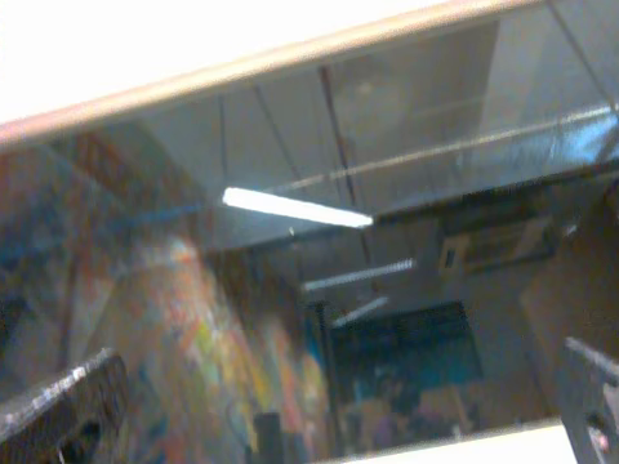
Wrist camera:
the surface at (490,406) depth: 8.2ft
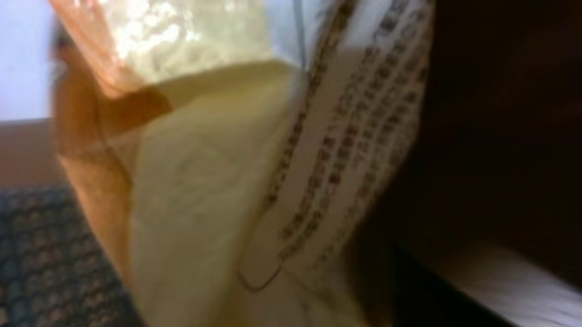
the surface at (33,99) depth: 2.5ft
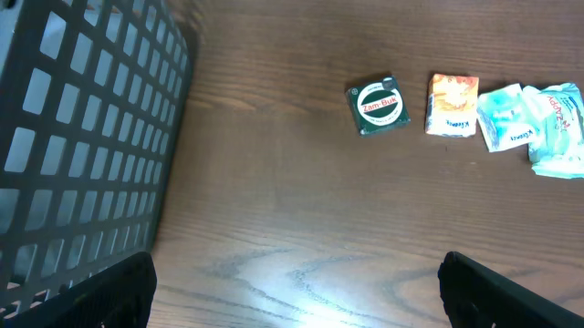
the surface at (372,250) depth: 1.2ft
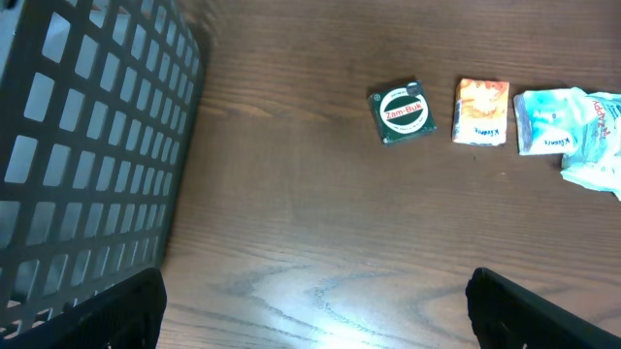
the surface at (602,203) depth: 1.2ft
